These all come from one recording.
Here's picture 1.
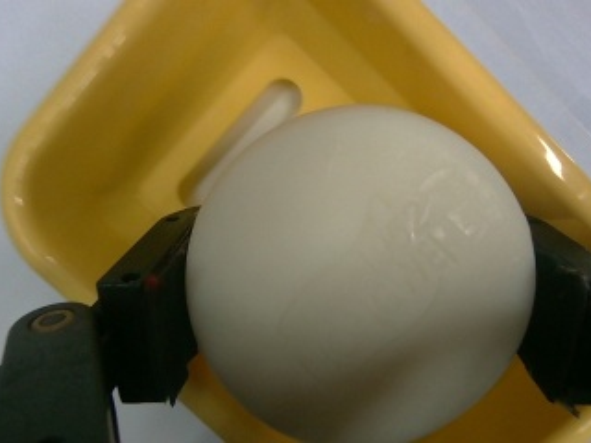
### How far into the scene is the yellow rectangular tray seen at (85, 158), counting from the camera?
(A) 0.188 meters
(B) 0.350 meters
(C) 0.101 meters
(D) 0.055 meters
(C) 0.101 meters

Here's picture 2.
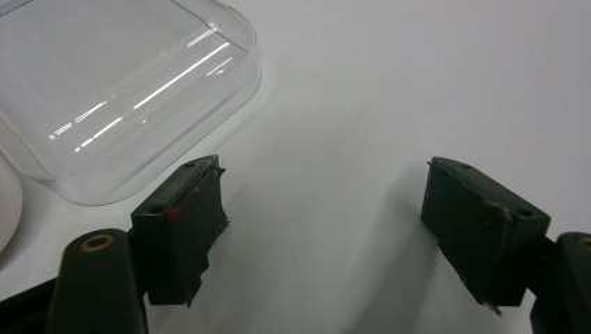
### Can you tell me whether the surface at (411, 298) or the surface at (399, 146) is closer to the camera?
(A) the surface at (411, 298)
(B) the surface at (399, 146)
(A) the surface at (411, 298)

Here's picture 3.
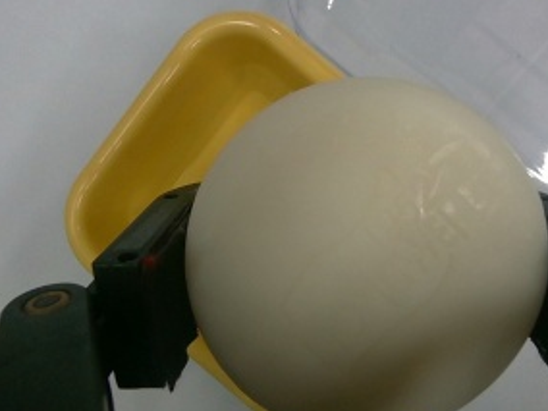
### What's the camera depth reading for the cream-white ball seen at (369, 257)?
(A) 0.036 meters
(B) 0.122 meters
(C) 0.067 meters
(C) 0.067 meters

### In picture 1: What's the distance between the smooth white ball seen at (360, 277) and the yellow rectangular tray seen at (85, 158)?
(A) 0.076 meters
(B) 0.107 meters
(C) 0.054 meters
(A) 0.076 meters

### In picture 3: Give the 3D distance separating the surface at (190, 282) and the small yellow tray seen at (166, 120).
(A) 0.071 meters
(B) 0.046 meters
(A) 0.071 meters

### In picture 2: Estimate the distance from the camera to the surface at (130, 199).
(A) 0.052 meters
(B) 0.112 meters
(B) 0.112 meters

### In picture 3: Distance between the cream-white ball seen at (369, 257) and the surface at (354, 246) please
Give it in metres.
0.003 meters

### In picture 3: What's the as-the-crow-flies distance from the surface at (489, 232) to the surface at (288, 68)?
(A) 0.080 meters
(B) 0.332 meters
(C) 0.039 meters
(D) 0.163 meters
(A) 0.080 meters

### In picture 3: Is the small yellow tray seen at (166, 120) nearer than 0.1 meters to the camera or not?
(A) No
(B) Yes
(A) No

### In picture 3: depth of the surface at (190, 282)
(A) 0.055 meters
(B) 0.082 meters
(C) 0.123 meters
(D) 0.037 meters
(B) 0.082 meters

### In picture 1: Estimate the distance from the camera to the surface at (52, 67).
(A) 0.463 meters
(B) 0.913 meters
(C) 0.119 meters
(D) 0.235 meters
(C) 0.119 meters

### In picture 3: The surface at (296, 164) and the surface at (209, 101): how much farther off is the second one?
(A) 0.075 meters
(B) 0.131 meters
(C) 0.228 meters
(A) 0.075 meters

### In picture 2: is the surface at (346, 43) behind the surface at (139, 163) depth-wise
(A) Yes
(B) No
(A) Yes

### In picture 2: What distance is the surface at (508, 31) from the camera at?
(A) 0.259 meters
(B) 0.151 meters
(B) 0.151 meters

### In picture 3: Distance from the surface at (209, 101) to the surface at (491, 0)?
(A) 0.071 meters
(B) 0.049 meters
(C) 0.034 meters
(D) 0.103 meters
(D) 0.103 meters

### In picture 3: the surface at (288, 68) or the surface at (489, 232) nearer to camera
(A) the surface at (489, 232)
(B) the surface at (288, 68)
(A) the surface at (489, 232)

